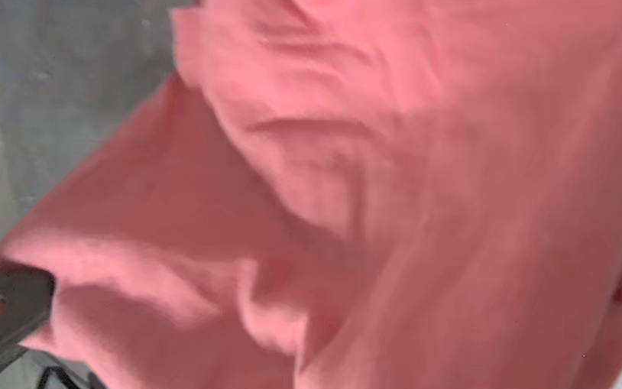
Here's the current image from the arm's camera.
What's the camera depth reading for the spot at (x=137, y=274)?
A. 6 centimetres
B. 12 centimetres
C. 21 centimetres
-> C
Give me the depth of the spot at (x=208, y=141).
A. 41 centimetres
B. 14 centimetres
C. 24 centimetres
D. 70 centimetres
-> C
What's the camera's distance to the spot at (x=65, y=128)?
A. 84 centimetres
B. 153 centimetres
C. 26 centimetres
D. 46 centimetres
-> D
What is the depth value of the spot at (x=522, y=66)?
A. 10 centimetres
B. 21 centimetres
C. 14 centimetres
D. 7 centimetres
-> C
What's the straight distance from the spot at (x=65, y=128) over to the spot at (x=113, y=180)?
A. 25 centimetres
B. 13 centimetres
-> A
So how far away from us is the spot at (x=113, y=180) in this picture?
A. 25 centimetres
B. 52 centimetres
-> A
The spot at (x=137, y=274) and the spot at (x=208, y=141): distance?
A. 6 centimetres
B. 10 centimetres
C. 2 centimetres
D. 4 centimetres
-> A
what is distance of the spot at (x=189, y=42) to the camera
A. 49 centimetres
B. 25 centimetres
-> B
